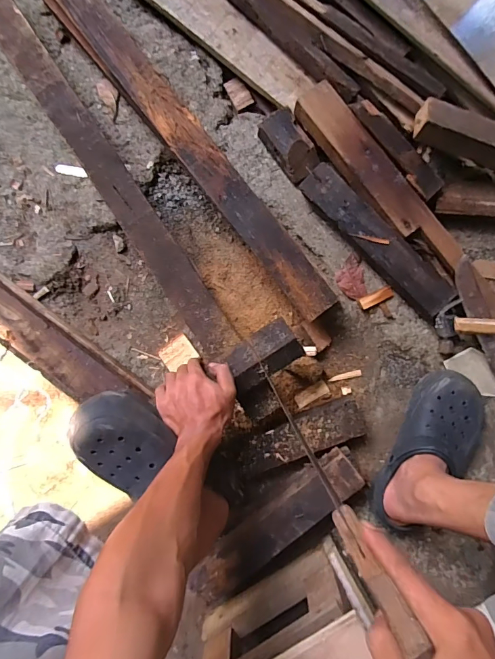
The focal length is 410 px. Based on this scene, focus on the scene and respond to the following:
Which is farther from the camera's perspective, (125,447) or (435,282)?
(435,282)

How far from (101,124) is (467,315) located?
0.72 meters

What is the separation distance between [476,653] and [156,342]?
618 millimetres

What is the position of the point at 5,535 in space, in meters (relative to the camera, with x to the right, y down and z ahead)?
(-0.203, 0.173, 0.336)

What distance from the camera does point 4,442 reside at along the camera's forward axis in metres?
0.74

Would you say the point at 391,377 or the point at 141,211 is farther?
the point at 391,377

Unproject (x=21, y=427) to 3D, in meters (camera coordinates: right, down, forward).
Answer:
(-0.415, 0.181, 0.739)

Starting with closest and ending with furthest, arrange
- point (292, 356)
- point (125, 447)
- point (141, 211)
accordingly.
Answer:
point (125, 447), point (292, 356), point (141, 211)

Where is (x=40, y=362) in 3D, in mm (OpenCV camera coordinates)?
(-332, 53, 648)

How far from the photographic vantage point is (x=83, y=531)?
14.91 inches

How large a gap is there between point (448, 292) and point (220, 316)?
377 millimetres

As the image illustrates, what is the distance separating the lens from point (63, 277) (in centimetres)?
74.9

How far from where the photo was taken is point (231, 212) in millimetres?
644

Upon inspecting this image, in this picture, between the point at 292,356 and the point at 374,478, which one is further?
the point at 374,478

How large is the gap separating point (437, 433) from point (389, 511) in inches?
5.69

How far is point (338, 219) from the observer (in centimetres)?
67.7

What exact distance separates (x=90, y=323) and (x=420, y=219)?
1.996 feet

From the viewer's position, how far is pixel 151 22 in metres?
0.76

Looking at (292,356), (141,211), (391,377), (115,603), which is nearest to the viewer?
(115,603)

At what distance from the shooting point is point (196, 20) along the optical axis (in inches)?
28.21

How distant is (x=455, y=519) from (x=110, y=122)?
848 millimetres

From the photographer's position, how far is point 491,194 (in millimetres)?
676

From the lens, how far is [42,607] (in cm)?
32.5
